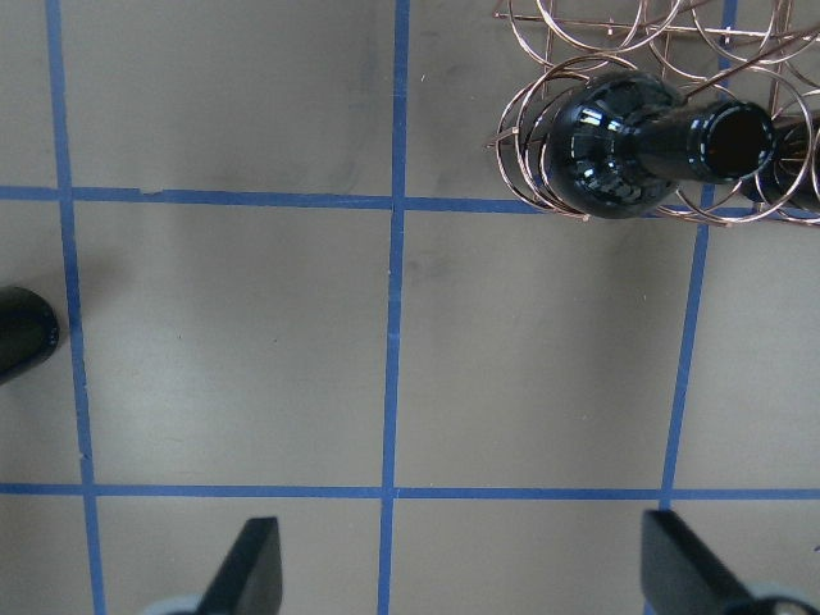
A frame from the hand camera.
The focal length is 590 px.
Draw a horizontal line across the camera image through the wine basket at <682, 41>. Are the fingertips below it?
Yes.
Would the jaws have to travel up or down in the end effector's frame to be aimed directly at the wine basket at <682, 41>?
up
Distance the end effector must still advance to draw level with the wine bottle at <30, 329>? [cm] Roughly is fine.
26
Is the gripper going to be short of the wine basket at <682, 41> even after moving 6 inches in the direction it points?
Yes.
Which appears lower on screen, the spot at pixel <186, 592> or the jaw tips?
The spot at pixel <186, 592>.
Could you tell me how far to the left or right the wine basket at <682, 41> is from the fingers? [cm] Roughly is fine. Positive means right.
18
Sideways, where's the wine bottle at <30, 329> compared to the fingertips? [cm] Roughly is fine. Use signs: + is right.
-28
